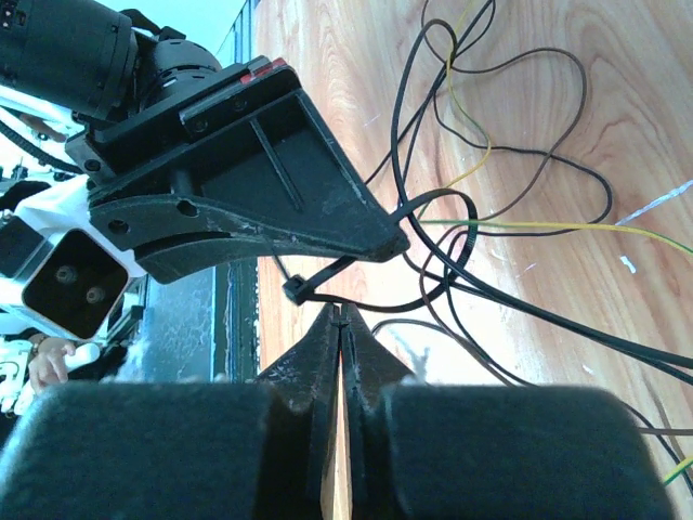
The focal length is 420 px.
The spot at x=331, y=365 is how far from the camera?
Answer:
approx. 9.0 centimeters
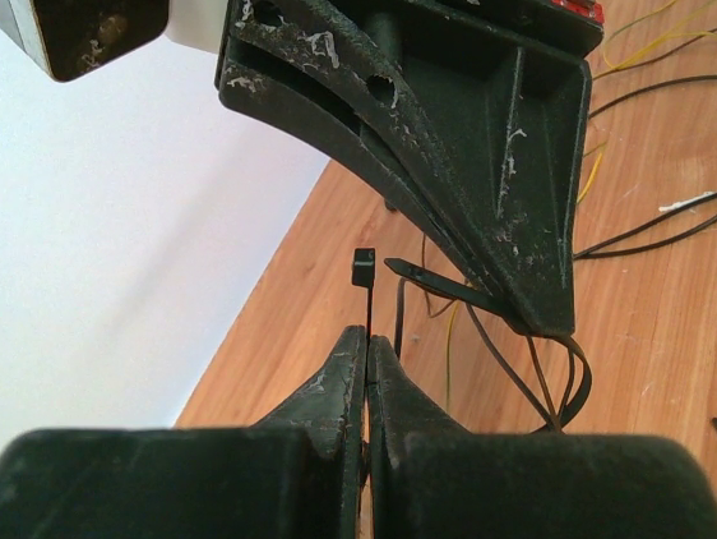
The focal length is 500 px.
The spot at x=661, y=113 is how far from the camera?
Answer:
approx. 30.5 centimeters
